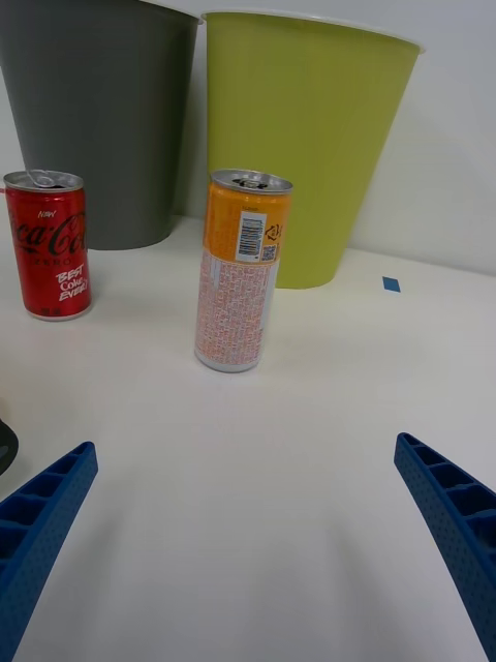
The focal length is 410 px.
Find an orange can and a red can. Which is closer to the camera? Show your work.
Orange can: at (239, 271), depth ≈ 25.1 cm
Red can: at (49, 245), depth ≈ 28.8 cm
Depths: 25.1 < 28.8
Closer to the camera: orange can
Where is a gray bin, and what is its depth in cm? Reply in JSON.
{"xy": [98, 114], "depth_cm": 37.0}
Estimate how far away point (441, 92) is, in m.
0.468
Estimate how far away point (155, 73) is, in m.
0.373
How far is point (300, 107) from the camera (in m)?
0.329
